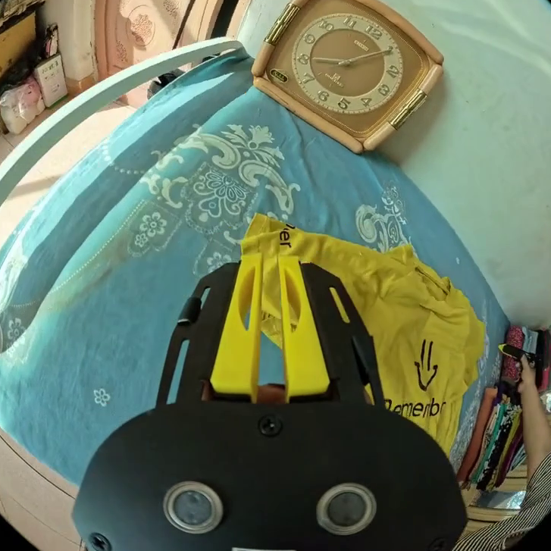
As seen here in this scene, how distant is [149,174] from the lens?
0.357 m

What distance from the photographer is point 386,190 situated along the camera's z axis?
0.655m

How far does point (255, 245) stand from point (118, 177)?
12.37 inches

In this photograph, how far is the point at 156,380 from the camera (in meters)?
0.293

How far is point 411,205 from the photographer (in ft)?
2.324

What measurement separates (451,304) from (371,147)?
0.649m

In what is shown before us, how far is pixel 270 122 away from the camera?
52.1cm

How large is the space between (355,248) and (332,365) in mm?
479

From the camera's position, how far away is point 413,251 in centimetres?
63.4

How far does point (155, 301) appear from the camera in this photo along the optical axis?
32.2 centimetres

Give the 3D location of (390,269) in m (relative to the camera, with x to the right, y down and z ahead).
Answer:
(0.323, -0.015, 0.551)

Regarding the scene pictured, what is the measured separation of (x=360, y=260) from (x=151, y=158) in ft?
1.764

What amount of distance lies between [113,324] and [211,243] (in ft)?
0.737

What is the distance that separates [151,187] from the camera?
0.355 metres

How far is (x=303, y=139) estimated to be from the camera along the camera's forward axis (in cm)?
55.3

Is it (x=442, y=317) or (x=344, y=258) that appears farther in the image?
(x=442, y=317)

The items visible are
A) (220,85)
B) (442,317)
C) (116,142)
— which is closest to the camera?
(116,142)

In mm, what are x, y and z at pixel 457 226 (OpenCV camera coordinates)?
(924, -235, 832)

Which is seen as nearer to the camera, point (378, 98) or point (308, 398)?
point (308, 398)

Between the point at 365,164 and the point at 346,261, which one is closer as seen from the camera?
the point at 346,261

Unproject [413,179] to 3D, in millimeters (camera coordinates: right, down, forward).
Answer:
(608, -412, 764)

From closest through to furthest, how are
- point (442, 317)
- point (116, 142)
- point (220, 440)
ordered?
point (220, 440)
point (116, 142)
point (442, 317)

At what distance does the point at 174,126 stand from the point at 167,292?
390mm
